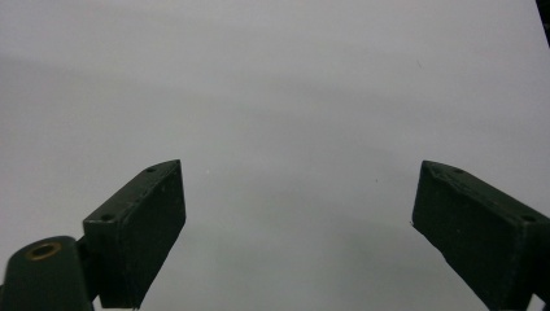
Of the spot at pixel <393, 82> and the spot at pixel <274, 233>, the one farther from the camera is the spot at pixel <393, 82>.
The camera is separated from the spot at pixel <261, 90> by 17 centimetres.
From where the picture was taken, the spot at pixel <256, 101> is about 17 centimetres away.
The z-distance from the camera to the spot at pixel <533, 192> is 14 centimetres.
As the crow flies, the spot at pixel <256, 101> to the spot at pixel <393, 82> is 9 centimetres.
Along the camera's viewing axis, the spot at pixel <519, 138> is 15 centimetres out.
